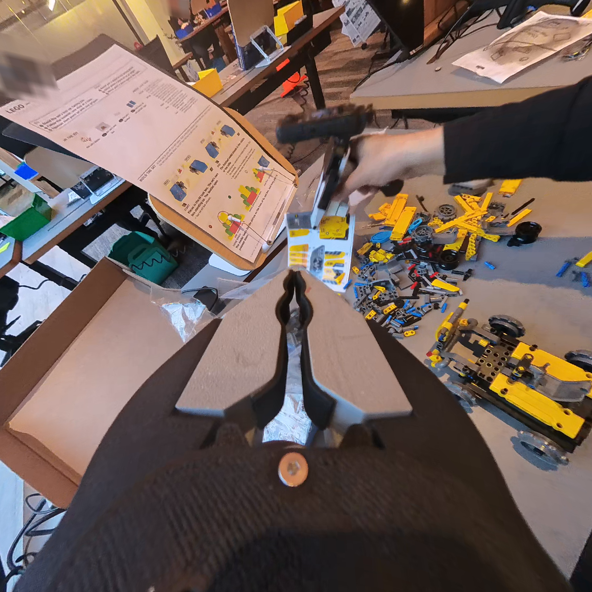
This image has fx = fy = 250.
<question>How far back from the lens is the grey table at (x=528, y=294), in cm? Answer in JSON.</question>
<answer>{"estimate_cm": 35.9}</answer>
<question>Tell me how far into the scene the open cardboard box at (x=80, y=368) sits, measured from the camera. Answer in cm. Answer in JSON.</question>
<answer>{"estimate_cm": 43.6}</answer>
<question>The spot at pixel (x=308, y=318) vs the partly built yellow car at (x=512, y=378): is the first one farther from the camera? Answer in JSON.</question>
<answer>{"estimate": false}</answer>
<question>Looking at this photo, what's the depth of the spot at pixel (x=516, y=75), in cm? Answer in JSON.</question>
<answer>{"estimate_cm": 51.4}</answer>
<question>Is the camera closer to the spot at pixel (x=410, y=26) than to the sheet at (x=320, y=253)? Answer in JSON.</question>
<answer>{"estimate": false}</answer>
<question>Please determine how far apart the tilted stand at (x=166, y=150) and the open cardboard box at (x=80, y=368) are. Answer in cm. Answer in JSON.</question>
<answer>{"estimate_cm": 41.6}</answer>
